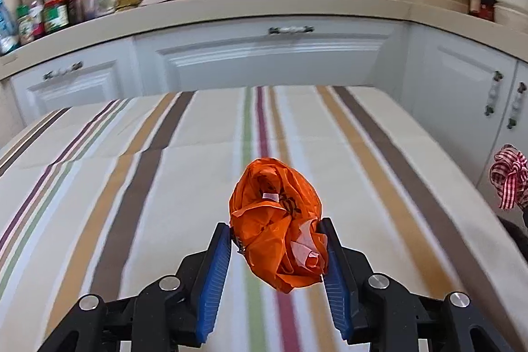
In the actual world, the red checked ribbon @ (509, 176) is how far from the orange plastic bag @ (275, 209)? In mm, please. A rough figure will do. around 139 mm
Need depth of the orange plastic bag from the camera. In mm, please. A rough figure will do. around 109 mm
How far should the jaws open to grab the orange plastic bag? In mm, please. A rough figure will do. around 36 mm
